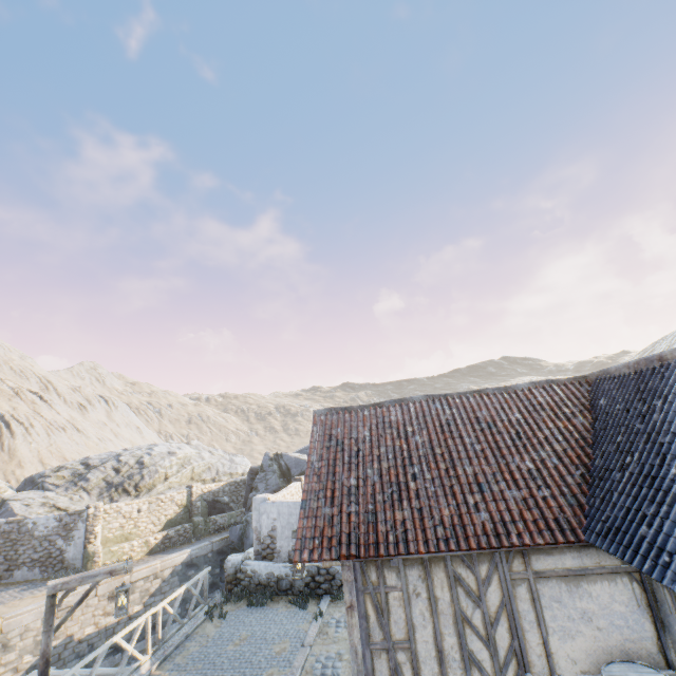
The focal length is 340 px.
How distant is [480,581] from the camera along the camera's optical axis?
6.14 metres

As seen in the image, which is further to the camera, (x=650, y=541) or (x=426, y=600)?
(x=426, y=600)

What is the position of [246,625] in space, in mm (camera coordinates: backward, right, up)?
(-10359, -2800, -8822)

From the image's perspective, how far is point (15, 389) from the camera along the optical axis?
57.4m

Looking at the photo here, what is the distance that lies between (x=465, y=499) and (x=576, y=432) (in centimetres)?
328

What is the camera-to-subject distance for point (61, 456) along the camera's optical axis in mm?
48281

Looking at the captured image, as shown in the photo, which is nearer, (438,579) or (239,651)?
(438,579)

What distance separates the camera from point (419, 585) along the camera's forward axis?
631 cm

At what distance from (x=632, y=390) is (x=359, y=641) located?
7.41 m

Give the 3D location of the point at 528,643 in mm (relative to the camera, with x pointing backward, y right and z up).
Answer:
(-5828, 3287, -5273)

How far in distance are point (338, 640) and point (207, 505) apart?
17.9 m

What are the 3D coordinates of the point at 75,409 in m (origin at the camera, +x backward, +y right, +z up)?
(-70.69, -54.89, -14.91)

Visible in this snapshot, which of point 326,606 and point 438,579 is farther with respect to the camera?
point 326,606

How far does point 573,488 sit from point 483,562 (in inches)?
93.1

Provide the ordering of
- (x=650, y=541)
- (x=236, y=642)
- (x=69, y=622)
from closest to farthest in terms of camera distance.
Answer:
(x=650, y=541)
(x=236, y=642)
(x=69, y=622)

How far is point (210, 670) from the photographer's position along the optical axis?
8.45 metres

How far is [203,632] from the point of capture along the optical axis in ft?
33.8

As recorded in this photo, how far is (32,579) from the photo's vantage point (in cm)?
1739

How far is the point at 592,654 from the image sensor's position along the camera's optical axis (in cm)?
566

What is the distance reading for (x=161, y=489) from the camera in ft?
85.5

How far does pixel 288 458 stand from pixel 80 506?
46.6 ft

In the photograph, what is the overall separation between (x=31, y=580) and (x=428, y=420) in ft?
73.1

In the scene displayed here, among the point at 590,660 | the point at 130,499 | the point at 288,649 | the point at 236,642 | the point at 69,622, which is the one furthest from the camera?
the point at 130,499
